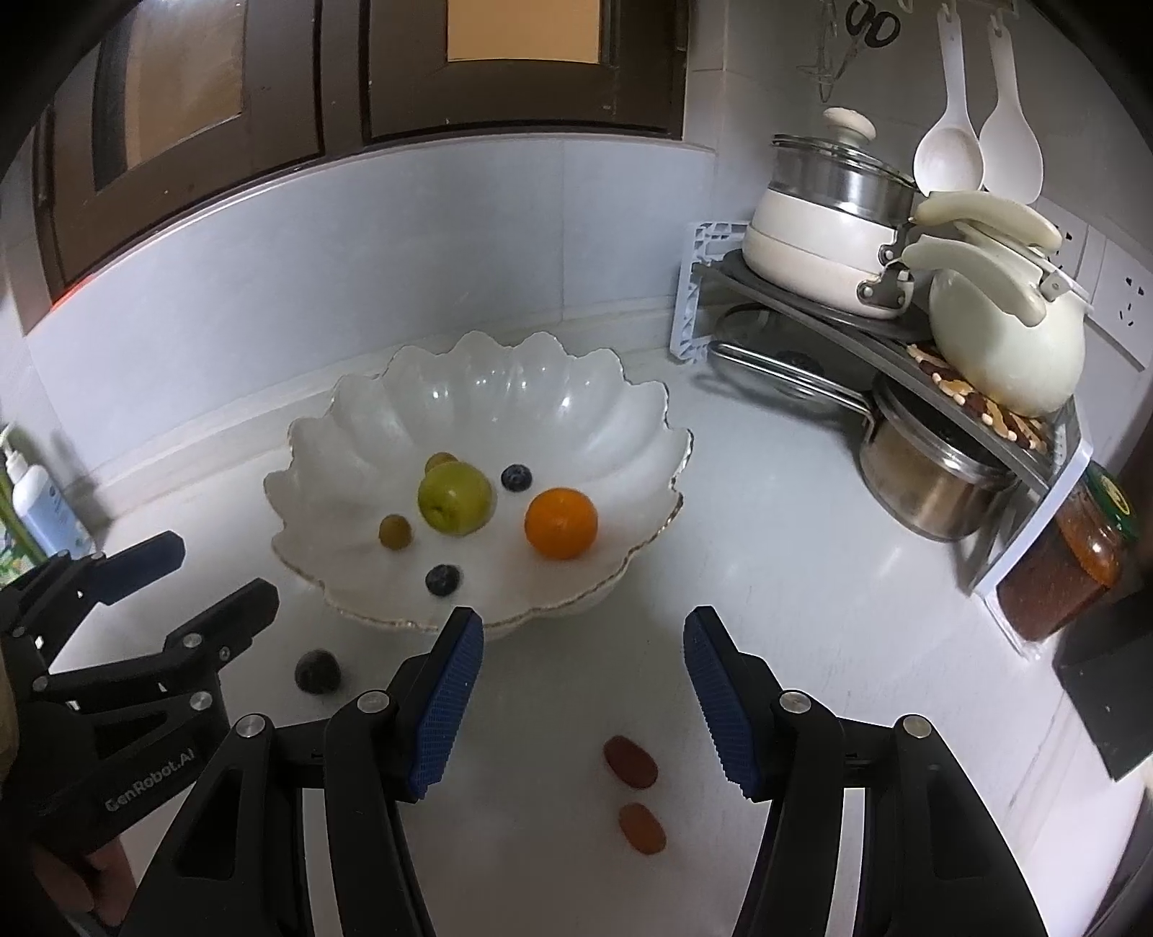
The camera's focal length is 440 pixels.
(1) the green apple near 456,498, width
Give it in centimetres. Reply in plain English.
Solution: Side to side, the width of the green apple near 456,498 is about 5.1 centimetres.
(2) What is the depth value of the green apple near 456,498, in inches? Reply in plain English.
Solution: From the viewpoint of this photo, the green apple near 456,498 is 10.5 inches away.
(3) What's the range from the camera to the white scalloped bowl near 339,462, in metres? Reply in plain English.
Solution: The estimated depth of the white scalloped bowl near 339,462 from the camera is 0.307 metres.
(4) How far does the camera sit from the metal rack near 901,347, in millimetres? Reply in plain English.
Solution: The distance between the lens and the metal rack near 901,347 is 283 millimetres.
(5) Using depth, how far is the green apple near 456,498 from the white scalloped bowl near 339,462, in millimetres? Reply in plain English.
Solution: distance from the green apple near 456,498 to the white scalloped bowl near 339,462 is roughly 121 millimetres
